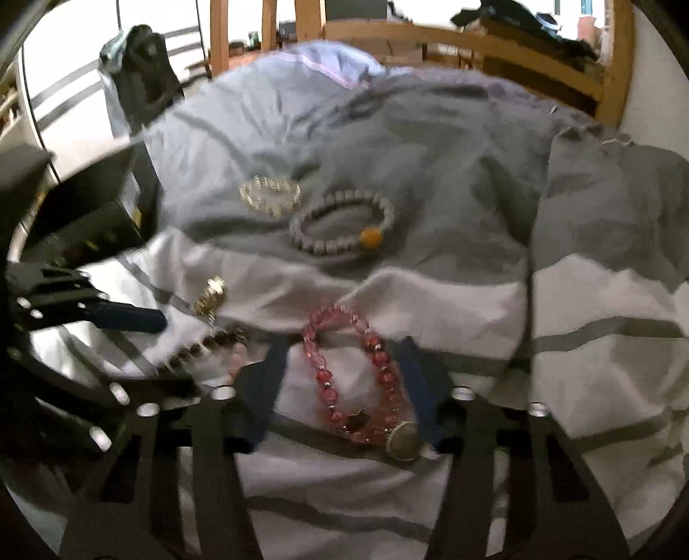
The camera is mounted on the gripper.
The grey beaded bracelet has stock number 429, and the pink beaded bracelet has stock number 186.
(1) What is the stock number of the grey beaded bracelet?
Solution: 429
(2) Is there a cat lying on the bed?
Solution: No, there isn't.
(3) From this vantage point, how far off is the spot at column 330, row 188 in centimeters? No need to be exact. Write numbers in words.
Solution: Twenty centimetres.
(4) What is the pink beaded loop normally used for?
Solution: It is normally worn around the wrist as jewellery.
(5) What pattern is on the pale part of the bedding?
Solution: Dark grey stripes
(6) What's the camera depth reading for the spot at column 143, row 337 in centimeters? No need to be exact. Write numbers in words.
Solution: Thirteen centimetres.
